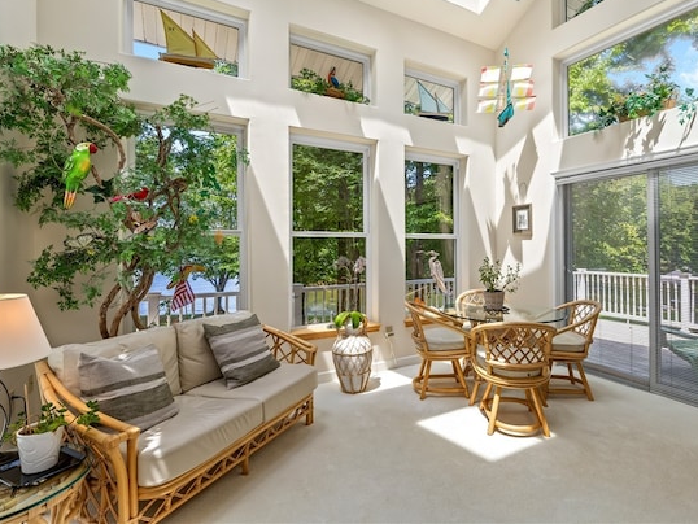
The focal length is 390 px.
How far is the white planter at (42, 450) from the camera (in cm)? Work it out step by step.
Edges: (62, 426), (23, 473)
Physical size ≈ 24.1 cm
Size in pixels = sqrt((62 - 23)^2 + (473 - 426)^2) = 61 px
Depth = focal length * physical size / size in pixels = 390 * 24.1 / 61 = 154.1 cm
